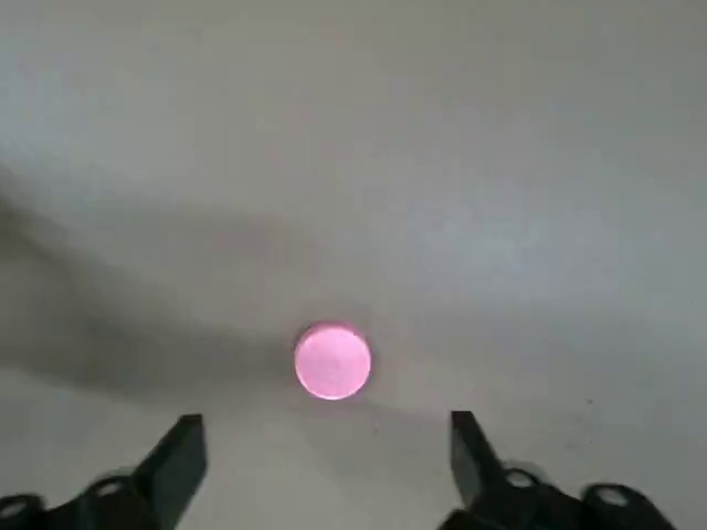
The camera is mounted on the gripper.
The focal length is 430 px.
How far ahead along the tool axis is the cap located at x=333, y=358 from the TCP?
Approximately 7.4 cm.

